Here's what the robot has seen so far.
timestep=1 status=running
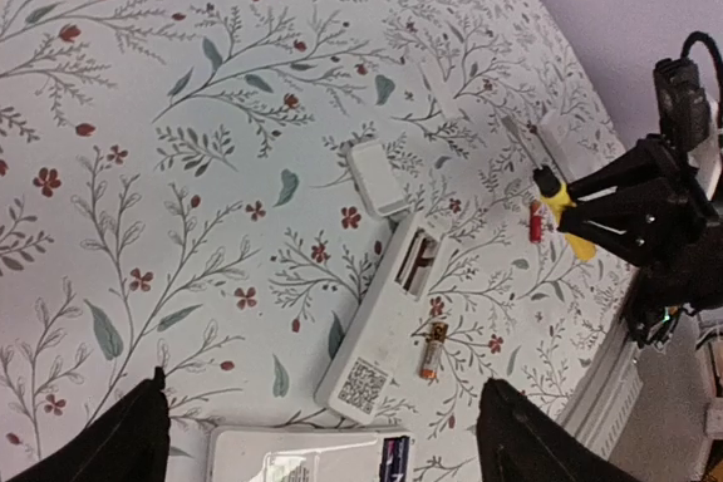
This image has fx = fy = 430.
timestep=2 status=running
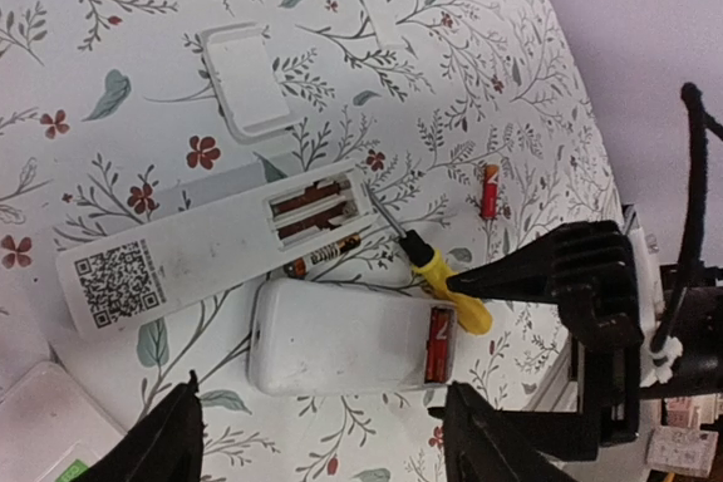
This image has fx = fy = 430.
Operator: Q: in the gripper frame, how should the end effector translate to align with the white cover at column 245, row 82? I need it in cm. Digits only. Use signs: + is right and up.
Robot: (-3.9, 4.6)
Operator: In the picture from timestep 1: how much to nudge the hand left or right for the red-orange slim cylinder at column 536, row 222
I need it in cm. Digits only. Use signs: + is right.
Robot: 20.8
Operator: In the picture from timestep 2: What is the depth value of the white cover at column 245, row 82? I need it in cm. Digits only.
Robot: 20.7
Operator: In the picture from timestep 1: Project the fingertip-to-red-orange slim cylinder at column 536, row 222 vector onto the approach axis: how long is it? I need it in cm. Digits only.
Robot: 27.1
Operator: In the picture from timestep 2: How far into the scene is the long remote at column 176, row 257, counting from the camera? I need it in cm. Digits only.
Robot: 15.4
